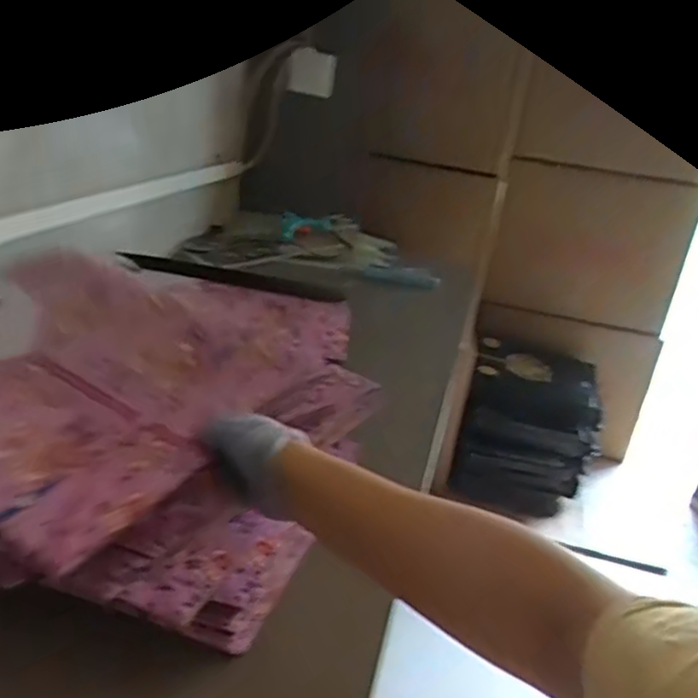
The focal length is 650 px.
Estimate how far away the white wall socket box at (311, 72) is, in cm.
138.1
